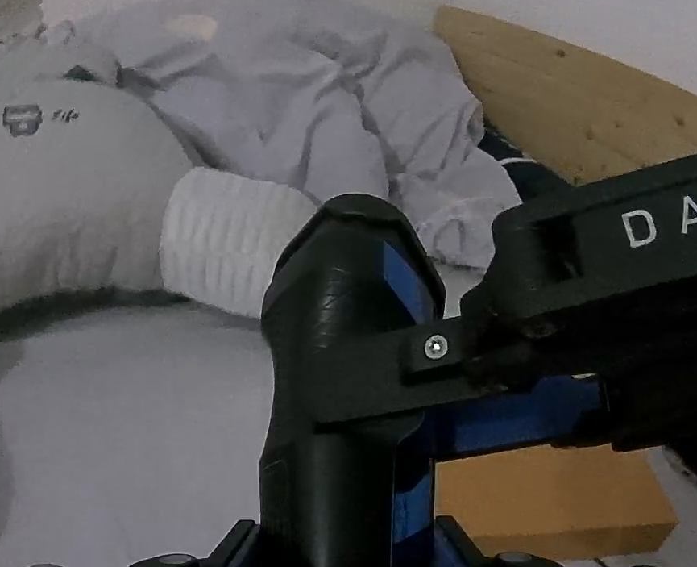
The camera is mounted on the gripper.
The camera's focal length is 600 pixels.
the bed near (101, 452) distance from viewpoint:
21.1 in
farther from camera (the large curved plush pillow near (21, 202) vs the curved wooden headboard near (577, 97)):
the curved wooden headboard
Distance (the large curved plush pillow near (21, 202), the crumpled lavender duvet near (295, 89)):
21.0 in
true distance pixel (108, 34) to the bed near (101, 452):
33.2 in
